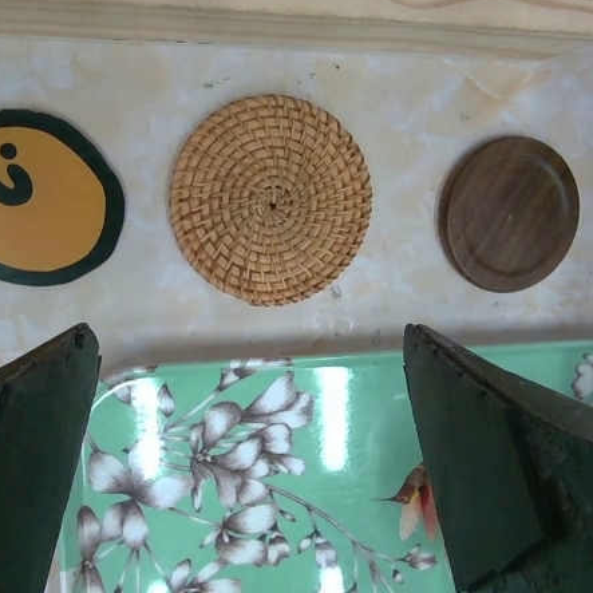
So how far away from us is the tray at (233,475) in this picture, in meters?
0.29
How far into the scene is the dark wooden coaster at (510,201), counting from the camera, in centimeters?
30
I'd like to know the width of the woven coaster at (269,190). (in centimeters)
11
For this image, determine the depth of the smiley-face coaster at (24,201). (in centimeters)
25
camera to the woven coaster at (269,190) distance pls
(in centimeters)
27
